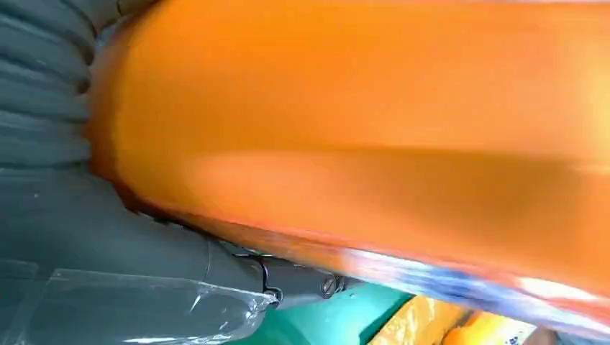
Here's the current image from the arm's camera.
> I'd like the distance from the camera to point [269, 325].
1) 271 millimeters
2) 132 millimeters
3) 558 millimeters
1
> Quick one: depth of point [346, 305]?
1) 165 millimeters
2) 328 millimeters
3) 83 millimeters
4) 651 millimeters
2
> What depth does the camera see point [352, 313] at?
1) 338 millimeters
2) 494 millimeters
1
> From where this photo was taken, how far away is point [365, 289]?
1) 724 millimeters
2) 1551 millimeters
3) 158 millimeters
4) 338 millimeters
4
